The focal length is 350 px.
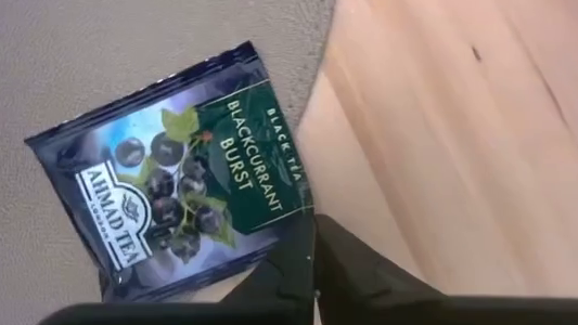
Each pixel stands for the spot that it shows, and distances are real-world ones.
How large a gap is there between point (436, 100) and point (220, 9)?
0.212 feet

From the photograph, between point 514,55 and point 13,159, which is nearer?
point 514,55

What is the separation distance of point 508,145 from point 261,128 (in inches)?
2.54

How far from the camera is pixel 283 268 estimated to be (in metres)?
0.069

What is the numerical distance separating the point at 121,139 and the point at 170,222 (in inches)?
1.11

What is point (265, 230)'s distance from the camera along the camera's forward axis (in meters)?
0.100

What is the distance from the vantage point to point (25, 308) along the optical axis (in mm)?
119

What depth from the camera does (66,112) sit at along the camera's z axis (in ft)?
0.360

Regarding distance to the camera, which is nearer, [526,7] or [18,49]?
[526,7]

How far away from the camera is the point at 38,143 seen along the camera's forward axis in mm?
109

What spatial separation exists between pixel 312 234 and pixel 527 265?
57 mm

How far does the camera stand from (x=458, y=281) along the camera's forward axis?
9.5 centimetres

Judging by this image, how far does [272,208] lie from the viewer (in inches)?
3.90

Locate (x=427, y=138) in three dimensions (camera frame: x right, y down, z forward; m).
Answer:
(0.037, -0.006, 0.095)

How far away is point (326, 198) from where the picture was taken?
98mm

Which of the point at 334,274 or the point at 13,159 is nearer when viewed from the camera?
the point at 334,274

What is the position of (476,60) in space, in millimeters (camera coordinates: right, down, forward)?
(49, -27, 93)

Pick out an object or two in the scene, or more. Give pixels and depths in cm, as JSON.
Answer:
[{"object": "sachet", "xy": [175, 190], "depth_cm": 10.0}]
